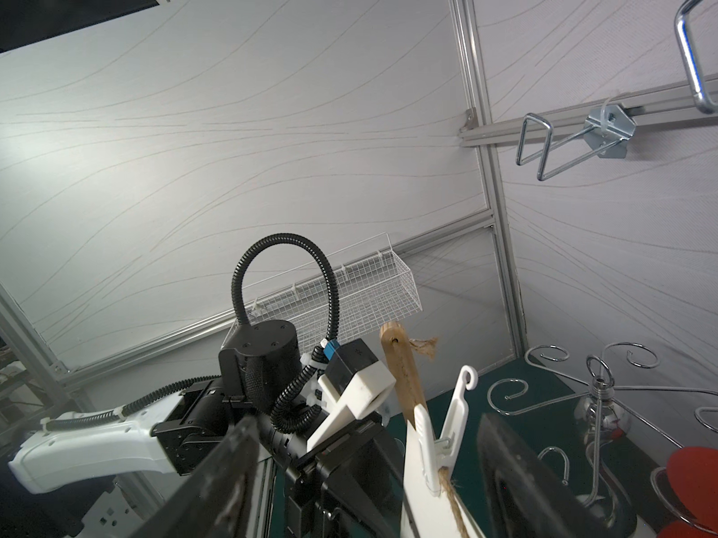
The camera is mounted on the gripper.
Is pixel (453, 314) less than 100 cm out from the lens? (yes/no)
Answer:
yes
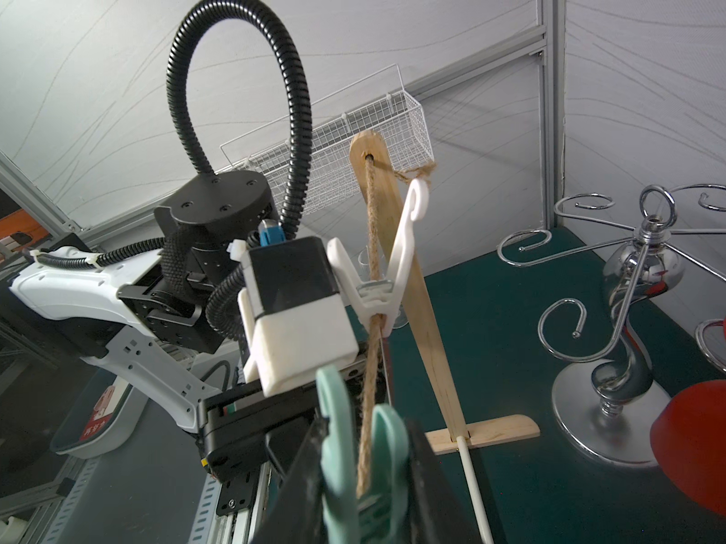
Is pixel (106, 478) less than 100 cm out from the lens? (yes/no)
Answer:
yes
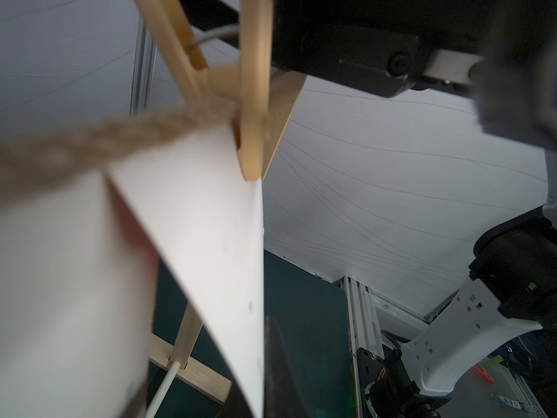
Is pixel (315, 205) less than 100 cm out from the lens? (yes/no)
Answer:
yes
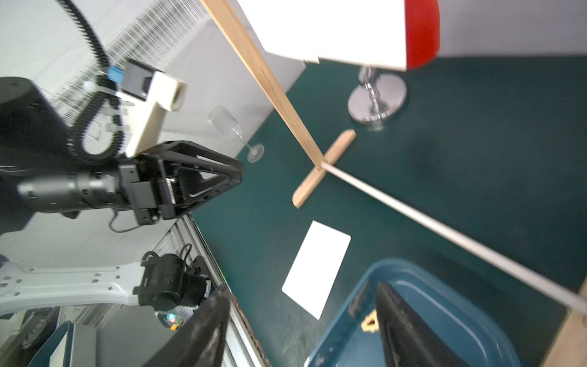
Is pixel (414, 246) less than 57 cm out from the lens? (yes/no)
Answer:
yes
